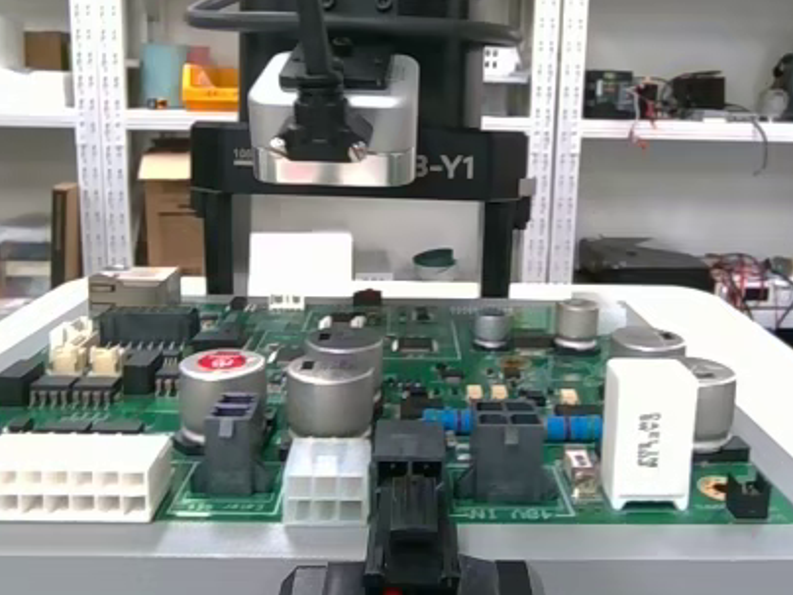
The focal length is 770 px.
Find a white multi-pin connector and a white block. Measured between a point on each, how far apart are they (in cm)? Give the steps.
White multi-pin connector: pixel (67, 474), depth ≈ 13.8 cm
White block: pixel (650, 431), depth ≈ 15.3 cm
Offset in the image plane ≈ 10.9 cm
Depth offset = 15.3 − 13.8 = 1.5 cm
Straight-line distance = √(offset in the image plane² + depth offset²) = √(10.9² + 1.5²) = 11.0 cm
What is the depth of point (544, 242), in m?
2.560
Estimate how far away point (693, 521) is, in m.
0.144
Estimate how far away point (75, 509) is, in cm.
13.8
